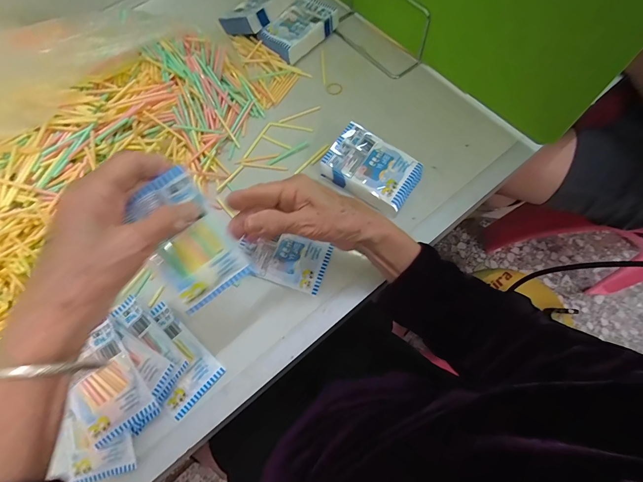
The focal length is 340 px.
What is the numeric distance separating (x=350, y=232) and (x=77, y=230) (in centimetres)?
19.5

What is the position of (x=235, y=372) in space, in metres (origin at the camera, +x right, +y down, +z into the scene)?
(-0.087, 0.134, 0.343)

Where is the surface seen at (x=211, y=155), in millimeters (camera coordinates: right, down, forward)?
(-139, -108, 426)

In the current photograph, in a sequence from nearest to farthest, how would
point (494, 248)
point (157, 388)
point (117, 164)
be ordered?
point (117, 164) < point (157, 388) < point (494, 248)

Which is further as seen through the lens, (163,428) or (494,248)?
(494,248)

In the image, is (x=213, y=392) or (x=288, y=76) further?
(x=288, y=76)

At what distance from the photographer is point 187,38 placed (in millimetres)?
474

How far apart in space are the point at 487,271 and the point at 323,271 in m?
0.51

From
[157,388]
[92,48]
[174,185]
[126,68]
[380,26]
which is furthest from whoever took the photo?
[380,26]

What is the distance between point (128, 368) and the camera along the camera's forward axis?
32.3 cm

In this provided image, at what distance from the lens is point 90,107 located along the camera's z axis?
1.298 feet

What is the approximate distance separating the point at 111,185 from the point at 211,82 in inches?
12.05

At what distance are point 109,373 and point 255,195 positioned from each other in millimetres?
220

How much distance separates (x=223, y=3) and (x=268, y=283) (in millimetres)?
617

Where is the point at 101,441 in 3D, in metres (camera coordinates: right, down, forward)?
(-0.201, 0.184, 0.310)

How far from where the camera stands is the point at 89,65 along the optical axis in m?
0.40

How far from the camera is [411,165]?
0.40 metres

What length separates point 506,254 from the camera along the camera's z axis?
913 mm

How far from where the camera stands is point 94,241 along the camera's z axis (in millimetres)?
201

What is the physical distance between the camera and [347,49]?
0.50 m

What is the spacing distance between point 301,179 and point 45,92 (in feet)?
1.06

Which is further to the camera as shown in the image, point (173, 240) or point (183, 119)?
point (183, 119)

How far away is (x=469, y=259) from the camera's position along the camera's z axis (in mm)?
915
